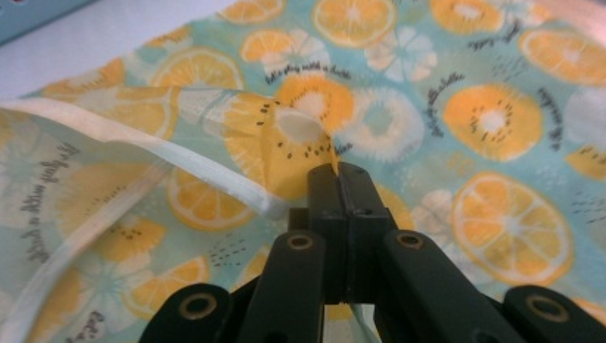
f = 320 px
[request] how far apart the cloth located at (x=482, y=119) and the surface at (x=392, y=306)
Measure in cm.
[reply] 13 centimetres
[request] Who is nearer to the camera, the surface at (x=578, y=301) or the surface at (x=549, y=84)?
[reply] the surface at (x=578, y=301)
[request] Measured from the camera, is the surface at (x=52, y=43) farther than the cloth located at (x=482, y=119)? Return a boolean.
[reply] true
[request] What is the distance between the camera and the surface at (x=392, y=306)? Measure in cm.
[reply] 7 centimetres
